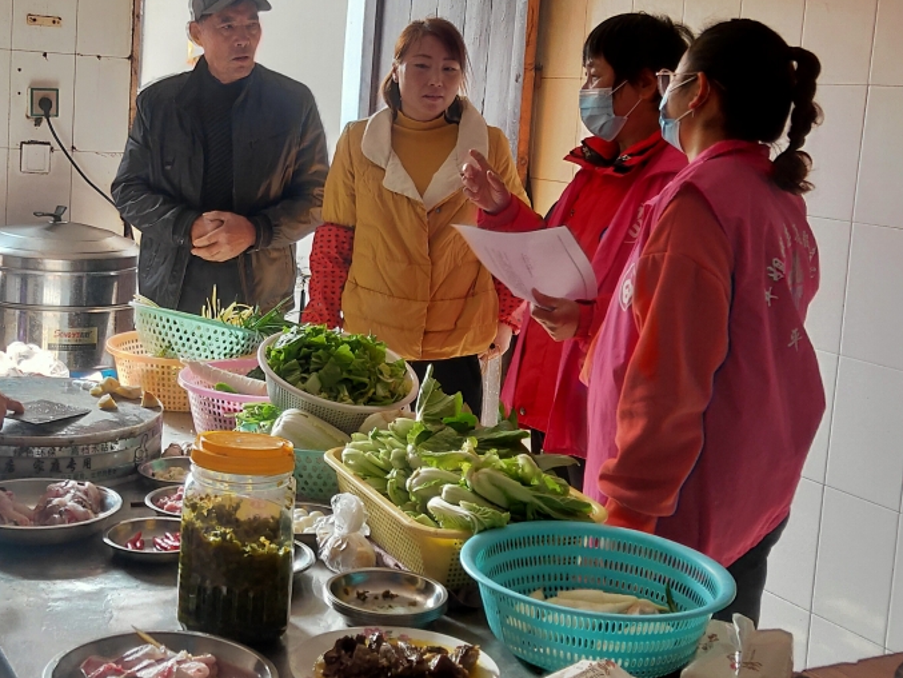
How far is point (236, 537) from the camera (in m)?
1.462
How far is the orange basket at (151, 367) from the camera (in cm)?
260.0
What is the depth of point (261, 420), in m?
2.158
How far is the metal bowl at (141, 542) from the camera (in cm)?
179.2
